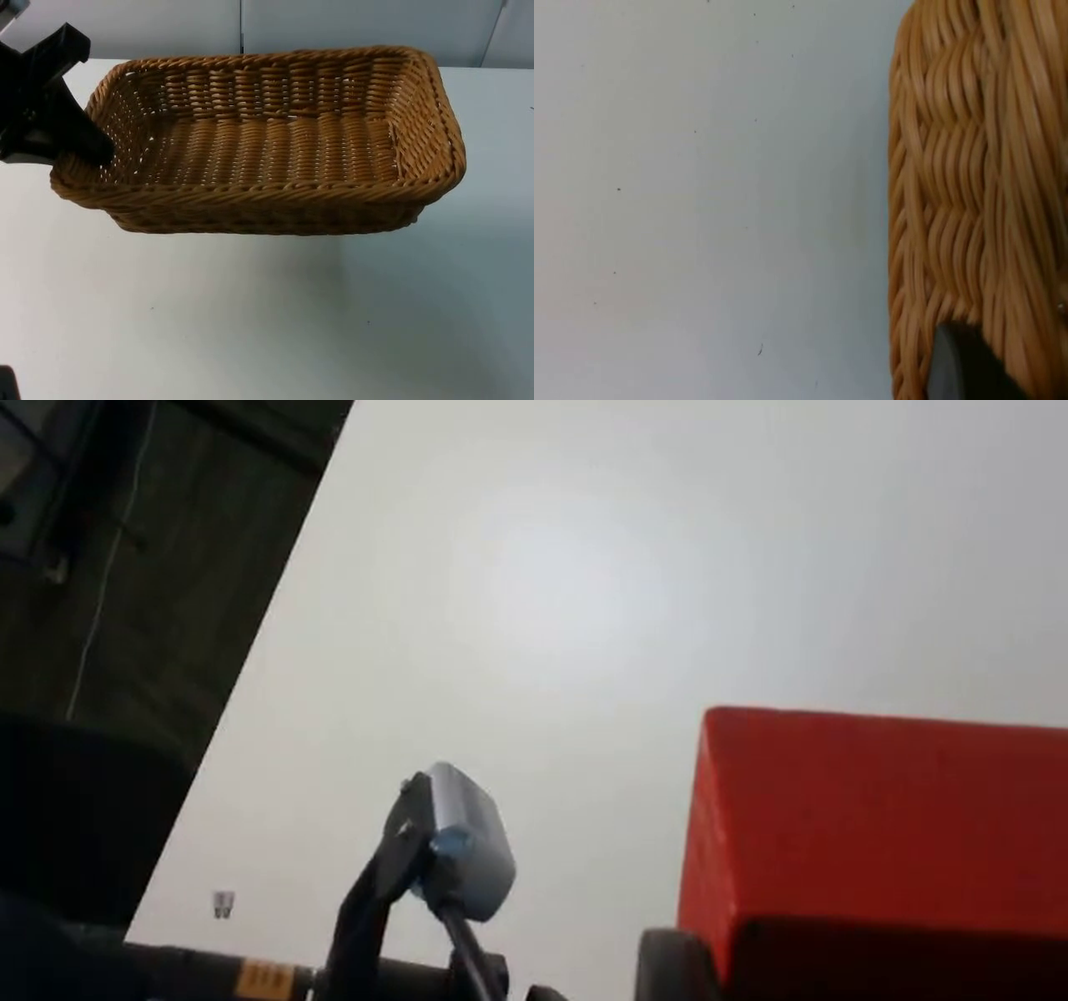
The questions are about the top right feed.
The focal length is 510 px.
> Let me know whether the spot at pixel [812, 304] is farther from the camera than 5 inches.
Yes
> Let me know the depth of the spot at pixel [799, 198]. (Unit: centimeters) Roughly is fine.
I'd say 26 centimeters.
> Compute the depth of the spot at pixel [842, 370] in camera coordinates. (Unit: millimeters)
289 millimeters or so.
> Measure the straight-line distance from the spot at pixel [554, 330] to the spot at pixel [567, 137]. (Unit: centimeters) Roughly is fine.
Around 7 centimeters, point to point.
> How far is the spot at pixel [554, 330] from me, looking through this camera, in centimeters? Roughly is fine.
Around 19 centimeters.
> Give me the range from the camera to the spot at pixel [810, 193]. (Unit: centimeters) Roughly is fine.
I'd estimate 27 centimeters.
